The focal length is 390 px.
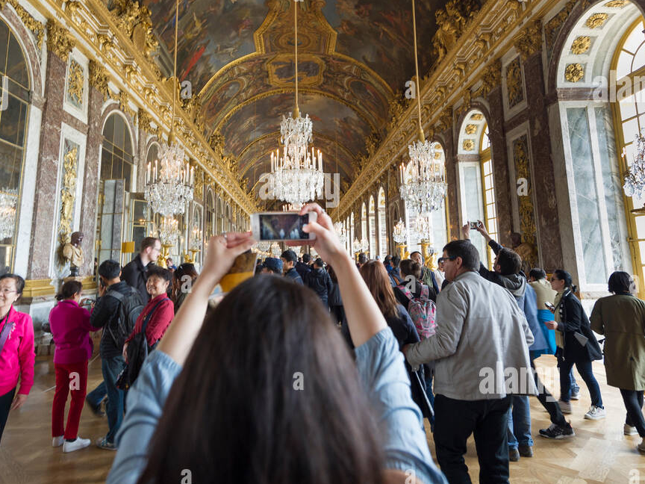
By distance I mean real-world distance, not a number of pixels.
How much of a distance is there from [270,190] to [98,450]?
4.26 meters

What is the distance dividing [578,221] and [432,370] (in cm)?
473

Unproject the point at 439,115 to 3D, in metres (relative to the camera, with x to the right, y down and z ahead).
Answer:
(3.62, -4.00, 12.39)

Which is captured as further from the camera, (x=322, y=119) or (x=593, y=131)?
(x=322, y=119)

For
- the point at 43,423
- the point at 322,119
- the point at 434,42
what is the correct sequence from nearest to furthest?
1. the point at 43,423
2. the point at 434,42
3. the point at 322,119

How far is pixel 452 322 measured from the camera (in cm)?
244

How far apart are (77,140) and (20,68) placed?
182 cm

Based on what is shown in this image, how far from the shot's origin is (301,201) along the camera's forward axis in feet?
22.9

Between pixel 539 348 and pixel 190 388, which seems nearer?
pixel 190 388

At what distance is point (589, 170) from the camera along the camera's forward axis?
22.6ft

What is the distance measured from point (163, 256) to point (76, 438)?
16.1ft

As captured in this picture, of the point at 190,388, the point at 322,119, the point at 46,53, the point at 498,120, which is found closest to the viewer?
the point at 190,388

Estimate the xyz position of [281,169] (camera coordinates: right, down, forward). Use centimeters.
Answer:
(-71, -124, 661)

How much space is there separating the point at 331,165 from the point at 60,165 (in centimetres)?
2787

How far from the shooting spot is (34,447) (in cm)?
344

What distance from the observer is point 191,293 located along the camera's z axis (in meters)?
0.94

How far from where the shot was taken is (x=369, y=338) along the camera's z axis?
1021 mm

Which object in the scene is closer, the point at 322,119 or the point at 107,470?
the point at 107,470

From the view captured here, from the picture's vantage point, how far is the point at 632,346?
3.74 metres

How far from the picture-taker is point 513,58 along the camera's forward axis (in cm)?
838

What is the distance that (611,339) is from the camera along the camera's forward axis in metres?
3.85

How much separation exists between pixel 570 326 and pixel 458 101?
8.62m

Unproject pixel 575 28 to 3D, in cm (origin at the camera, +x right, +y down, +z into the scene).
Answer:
(412, -353, 655)
